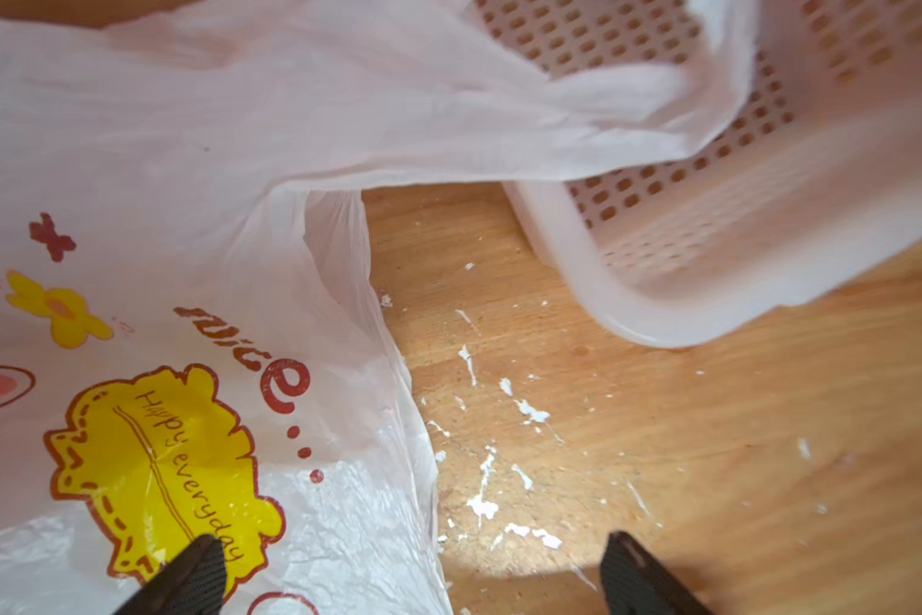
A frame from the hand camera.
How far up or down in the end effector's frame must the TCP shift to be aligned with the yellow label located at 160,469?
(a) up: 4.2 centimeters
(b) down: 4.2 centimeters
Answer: b
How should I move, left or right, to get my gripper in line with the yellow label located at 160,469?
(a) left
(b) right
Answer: a
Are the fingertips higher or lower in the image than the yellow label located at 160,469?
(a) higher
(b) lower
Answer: b
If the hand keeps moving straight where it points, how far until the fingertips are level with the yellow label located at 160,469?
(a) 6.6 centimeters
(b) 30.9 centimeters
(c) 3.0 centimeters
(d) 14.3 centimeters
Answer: a
